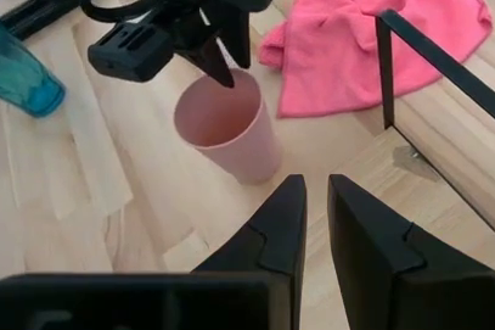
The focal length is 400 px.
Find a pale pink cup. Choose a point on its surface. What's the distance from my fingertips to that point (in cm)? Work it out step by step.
Where the fingertips would meet: pixel (323, 191), depth ≈ 10.9 cm
Pale pink cup: pixel (220, 113), depth ≈ 37.4 cm
Forward = object depth − fingertip depth = 37.4 − 10.9 = 26.5 cm
Right of the fingertips ≈ -7.2 cm
Down from the fingertips ≈ -2.8 cm
Distance = √(forward² + right² + down²) = √(26.5² + (-7.2)² + (-2.8)²) = 27.6 cm
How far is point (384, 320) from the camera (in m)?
0.07
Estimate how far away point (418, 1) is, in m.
0.46
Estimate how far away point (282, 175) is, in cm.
40.8
